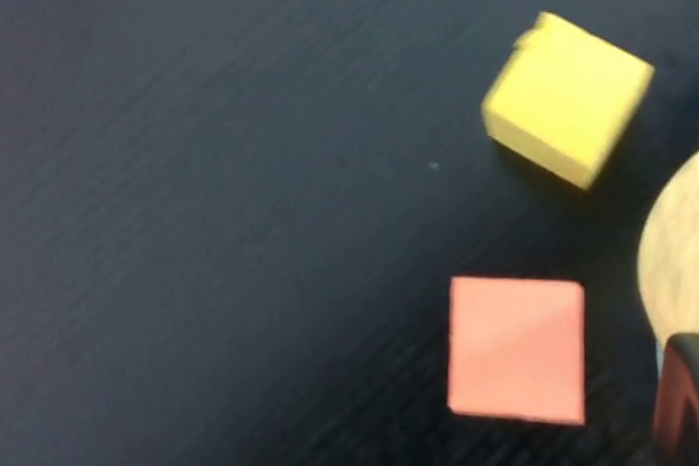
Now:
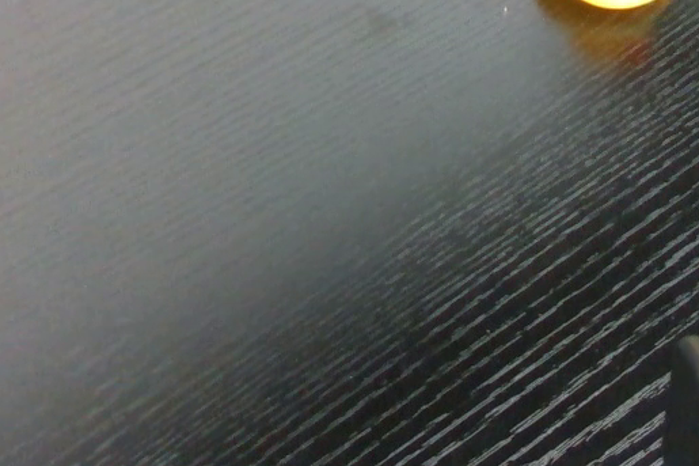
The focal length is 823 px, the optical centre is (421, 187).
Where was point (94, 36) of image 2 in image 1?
out of view
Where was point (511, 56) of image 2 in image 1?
out of view
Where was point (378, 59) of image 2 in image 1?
out of view
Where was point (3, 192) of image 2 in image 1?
out of view
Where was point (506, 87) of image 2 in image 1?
out of view
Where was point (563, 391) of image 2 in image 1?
out of view
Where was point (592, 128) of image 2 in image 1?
out of view
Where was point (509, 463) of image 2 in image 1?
out of view
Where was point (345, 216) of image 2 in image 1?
out of view
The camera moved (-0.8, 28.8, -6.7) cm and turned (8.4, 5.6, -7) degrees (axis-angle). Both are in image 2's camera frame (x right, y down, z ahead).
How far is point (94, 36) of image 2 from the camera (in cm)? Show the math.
In image 1: out of view, so can't triangulate
Estimated depth ≈ 27.6 cm
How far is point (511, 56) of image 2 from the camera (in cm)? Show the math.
In image 1: out of view, so can't triangulate
Estimated depth ≈ 27.0 cm
